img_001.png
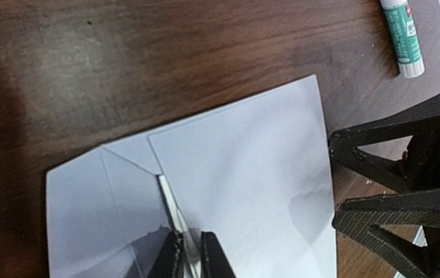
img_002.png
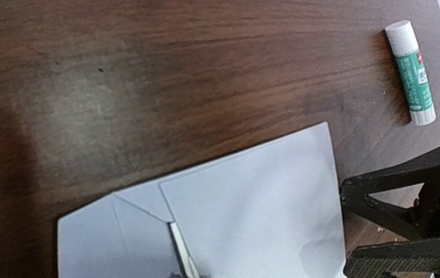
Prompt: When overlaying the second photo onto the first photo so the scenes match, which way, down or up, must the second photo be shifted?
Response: up

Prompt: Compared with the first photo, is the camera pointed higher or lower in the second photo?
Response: higher

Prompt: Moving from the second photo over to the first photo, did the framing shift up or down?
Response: down

